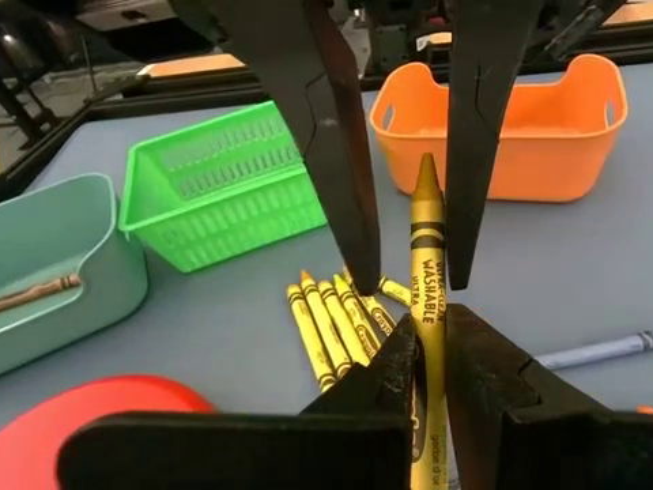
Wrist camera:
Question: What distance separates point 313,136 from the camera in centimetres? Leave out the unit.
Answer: 10.2

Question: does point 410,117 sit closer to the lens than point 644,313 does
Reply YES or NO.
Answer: NO

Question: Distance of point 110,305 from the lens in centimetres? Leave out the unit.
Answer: 28.0

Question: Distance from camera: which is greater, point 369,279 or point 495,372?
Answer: point 369,279

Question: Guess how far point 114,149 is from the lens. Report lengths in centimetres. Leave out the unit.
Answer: 47.5

